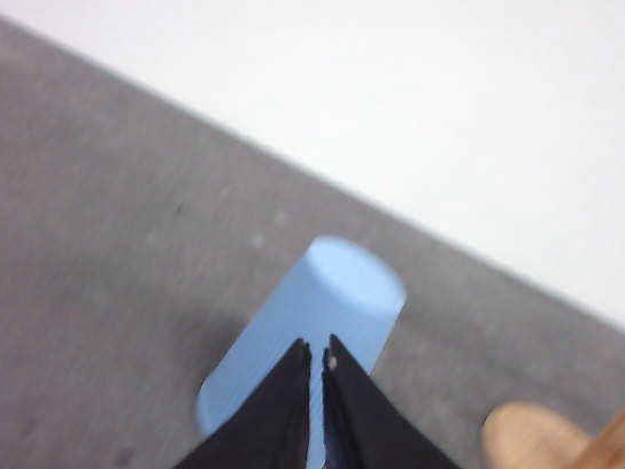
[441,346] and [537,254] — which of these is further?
[537,254]

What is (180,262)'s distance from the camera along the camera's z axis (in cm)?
40.2

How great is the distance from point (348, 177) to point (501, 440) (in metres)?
0.431

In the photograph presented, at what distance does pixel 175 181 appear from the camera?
0.514 m

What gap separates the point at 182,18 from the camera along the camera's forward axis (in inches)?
25.76

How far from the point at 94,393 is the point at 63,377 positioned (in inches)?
0.69

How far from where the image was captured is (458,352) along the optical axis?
0.500 metres

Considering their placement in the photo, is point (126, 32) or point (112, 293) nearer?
point (112, 293)

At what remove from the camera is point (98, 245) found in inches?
14.61

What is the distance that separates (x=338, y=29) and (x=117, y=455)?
55.9 cm

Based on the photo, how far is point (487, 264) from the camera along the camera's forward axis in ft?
2.542

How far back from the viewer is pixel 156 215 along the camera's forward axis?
1.456ft

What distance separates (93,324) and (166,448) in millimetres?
89

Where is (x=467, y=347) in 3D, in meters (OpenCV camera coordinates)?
(0.153, 0.112, 0.516)

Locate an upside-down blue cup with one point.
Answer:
(302, 335)

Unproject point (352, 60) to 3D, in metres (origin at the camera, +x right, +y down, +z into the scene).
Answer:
(0.051, -0.225, 0.672)

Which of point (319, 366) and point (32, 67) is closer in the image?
point (319, 366)

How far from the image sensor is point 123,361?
29.5cm
